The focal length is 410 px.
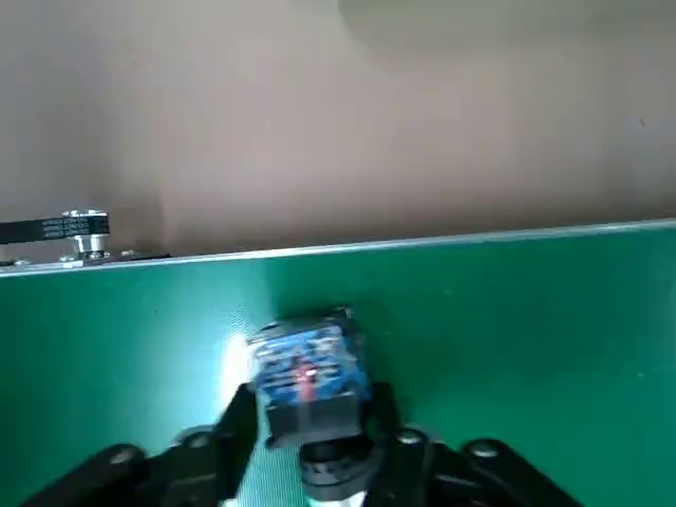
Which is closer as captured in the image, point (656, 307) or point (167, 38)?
point (656, 307)

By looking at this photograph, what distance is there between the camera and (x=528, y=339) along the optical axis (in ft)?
0.488

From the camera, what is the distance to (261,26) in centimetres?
22.6

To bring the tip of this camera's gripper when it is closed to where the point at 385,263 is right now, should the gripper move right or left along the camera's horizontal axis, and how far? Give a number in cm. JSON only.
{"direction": "right", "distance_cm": 2.6}

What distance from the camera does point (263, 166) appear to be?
0.233m

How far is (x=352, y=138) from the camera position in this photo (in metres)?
0.223

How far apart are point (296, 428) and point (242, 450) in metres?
0.018

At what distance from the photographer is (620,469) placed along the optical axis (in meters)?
0.148

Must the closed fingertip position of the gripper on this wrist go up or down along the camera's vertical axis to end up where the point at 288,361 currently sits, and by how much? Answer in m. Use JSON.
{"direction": "up", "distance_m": 0.020}

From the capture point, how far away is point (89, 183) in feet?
0.828

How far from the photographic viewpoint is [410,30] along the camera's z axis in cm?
21.3

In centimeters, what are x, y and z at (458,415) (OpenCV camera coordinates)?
(4.6, 6.1, 15.6)

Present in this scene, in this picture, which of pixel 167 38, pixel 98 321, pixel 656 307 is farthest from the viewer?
pixel 167 38

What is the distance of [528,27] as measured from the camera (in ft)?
0.668

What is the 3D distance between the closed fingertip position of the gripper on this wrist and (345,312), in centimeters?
3.5

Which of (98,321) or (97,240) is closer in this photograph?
(98,321)

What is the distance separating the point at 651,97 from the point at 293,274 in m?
0.193

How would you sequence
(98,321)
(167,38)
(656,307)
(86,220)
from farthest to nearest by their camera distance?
(167,38) > (86,220) > (98,321) > (656,307)

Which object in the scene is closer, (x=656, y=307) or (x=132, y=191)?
(x=656, y=307)

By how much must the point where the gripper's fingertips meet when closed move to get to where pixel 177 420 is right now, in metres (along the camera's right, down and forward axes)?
(-0.061, 0.016, 0.019)

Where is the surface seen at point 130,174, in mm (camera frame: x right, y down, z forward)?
(-127, -49, 247)

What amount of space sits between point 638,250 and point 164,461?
160 millimetres

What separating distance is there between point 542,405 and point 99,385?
0.183 m

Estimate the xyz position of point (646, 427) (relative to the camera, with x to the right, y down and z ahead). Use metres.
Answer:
(0.110, 0.061, 0.145)

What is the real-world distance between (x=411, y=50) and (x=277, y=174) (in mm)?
98

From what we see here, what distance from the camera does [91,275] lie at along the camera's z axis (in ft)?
0.569

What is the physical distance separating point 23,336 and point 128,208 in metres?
0.095
